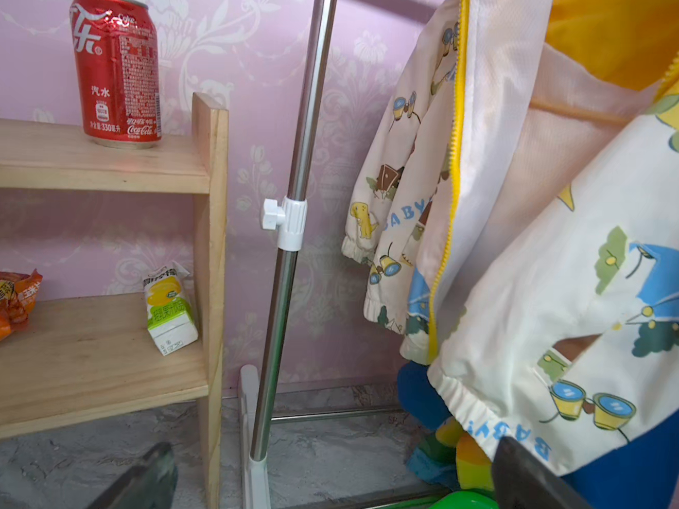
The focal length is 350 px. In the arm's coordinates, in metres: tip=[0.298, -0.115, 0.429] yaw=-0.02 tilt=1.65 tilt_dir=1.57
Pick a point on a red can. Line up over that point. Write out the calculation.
Red can: pixel (115, 37)
Where the gripper would land: below the image
Gap right in the image ≈ -0.208 m
Gap up in the image ≈ 0.260 m
Image right, in the arm's axes = (cos(yaw), sin(yaw)) = (cos(-0.02), sin(-0.02)) = (1.000, -0.020)
Image up, in the arm's axes = (-sin(yaw), cos(yaw)) = (0.020, 1.000)
Move = gap right × image right + gap up × image up = -0.208 × (1.000, -0.020) + 0.260 × (0.020, 1.000) = (-0.203, 0.264) m
Target = tip + move = (0.298, -0.115) + (-0.203, 0.264) = (0.095, 0.149) m
Distance to move = √((-0.203)² + 0.264²) = 0.333 m
Lined up already (within 0.02 m)? 0.333 ≥ 0.02, so no
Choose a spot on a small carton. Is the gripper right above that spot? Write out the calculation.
Small carton: pixel (173, 331)
Where the gripper would land: below the image
Gap right in the image ≈ -0.152 m
Gap up in the image ≈ 0.269 m
Image right, in the arm's axes = (cos(yaw), sin(yaw)) = (cos(-0.02), sin(-0.02)) = (1.000, -0.020)
Image up, in the arm's axes = (-sin(yaw), cos(yaw)) = (0.020, 1.000)
Move = gap right × image right + gap up × image up = -0.152 × (1.000, -0.020) + 0.269 × (0.020, 1.000) = (-0.147, 0.272) m
Target = tip + move = (0.298, -0.115) + (-0.147, 0.272) = (0.151, 0.157) m
Distance to move = √((-0.147)² + 0.272²) = 0.309 m
Lined up (within 0.02 m)? 0.309 ≥ 0.02, so no
